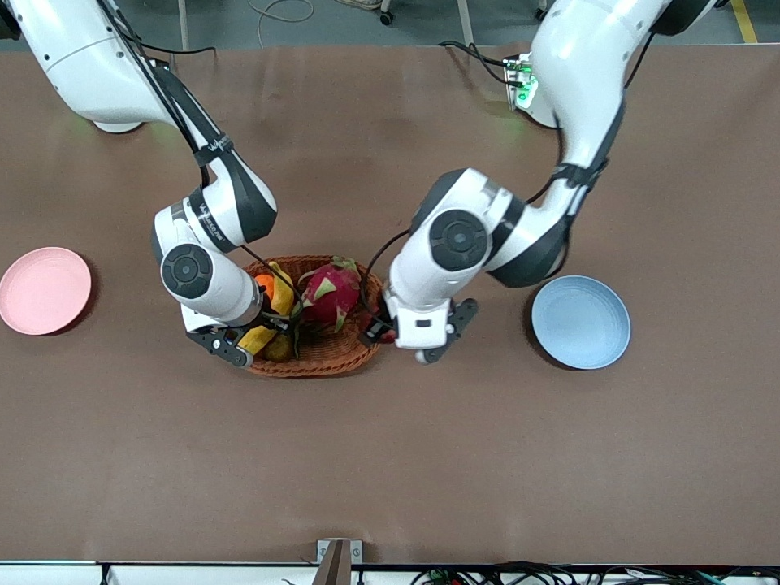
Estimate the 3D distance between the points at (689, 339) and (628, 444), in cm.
26.5
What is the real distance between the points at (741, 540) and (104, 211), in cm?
142.7
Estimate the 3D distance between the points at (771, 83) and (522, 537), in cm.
126.3
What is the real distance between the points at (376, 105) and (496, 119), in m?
0.29
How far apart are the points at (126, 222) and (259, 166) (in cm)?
32.8
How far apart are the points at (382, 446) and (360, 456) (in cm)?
4.6
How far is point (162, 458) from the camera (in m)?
1.03
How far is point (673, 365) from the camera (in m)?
1.08
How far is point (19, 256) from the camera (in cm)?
116.8
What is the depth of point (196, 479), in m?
1.01
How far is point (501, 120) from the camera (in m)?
1.30
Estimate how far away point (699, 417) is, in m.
1.03
